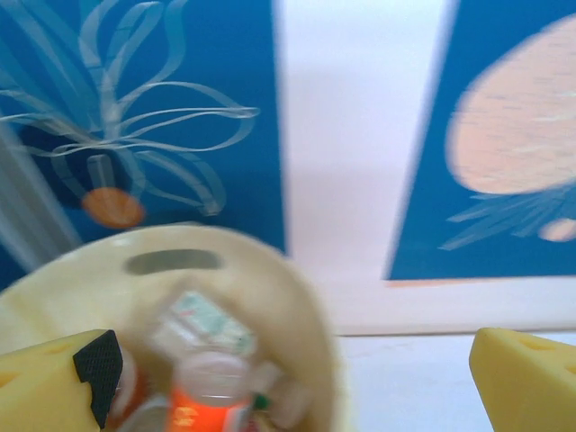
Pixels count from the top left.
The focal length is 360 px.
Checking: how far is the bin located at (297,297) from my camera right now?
27.5 centimeters
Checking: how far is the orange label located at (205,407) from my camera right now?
25.8 centimeters
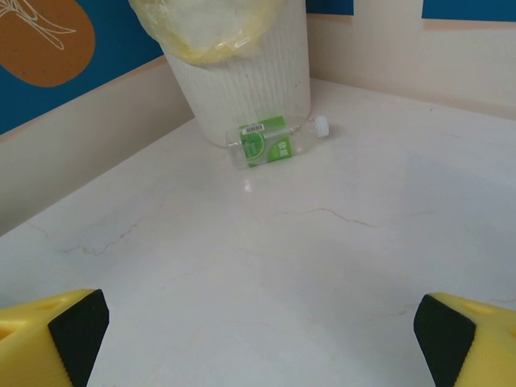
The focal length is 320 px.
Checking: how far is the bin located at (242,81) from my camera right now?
46.2 centimeters
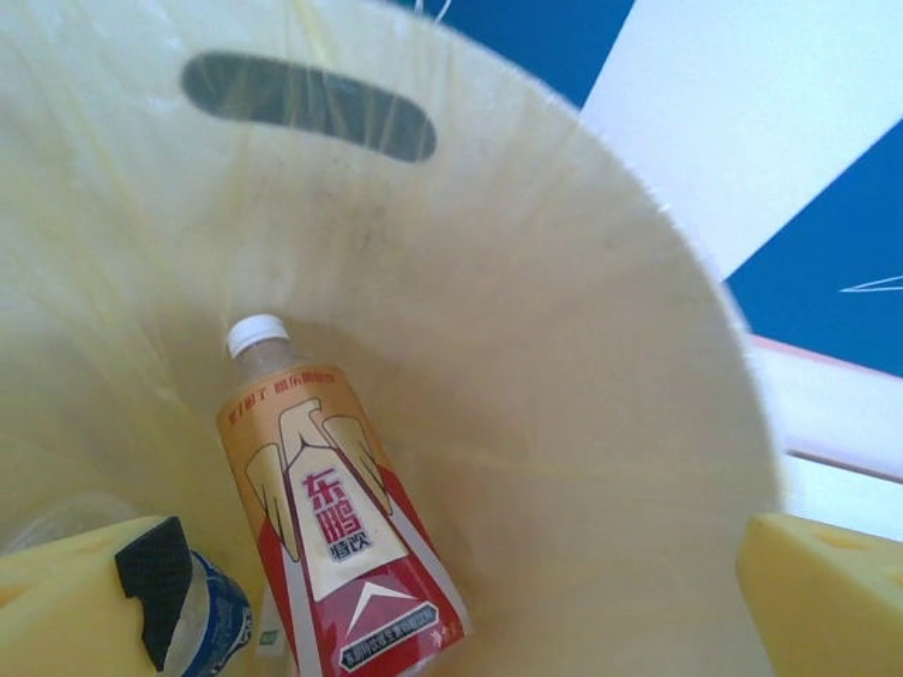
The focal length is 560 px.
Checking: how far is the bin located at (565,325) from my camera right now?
18.8 centimeters
